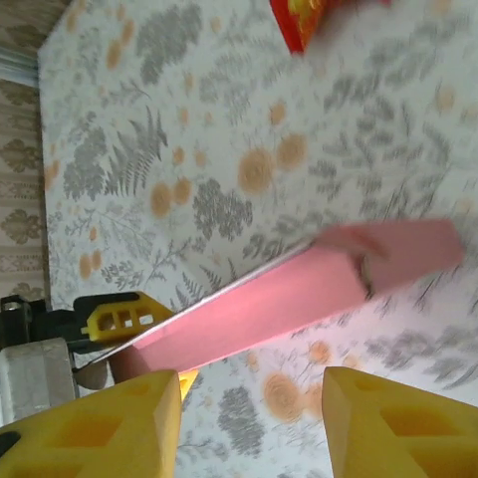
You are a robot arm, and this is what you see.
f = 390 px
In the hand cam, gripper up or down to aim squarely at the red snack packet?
up
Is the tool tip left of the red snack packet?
Yes
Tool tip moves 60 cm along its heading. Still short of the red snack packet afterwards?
No
